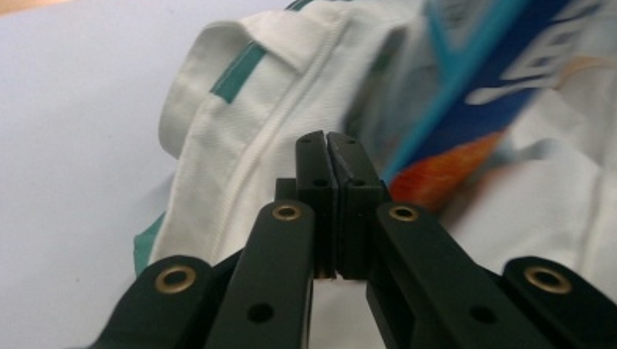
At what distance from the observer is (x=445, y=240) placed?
69mm

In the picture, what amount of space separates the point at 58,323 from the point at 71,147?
0.110m

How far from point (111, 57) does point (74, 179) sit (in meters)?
0.116

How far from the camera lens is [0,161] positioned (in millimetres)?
203

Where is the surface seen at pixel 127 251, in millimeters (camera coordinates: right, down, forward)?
(-102, 43, 188)

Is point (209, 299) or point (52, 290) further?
point (52, 290)

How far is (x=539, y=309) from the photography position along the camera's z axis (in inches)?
2.21

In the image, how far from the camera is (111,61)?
26.3 centimetres

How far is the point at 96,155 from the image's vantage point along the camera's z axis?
0.216 m

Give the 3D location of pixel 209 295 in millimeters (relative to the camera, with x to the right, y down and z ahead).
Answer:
(-18, 22, 60)

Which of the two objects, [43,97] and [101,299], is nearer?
[101,299]

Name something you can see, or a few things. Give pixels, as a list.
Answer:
- blue packet (511, 52)

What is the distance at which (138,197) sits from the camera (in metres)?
0.206

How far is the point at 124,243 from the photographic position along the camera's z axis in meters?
0.190

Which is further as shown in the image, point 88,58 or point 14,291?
point 88,58

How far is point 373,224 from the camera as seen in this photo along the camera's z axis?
80mm

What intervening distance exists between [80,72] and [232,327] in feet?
0.913

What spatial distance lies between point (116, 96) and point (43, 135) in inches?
2.13
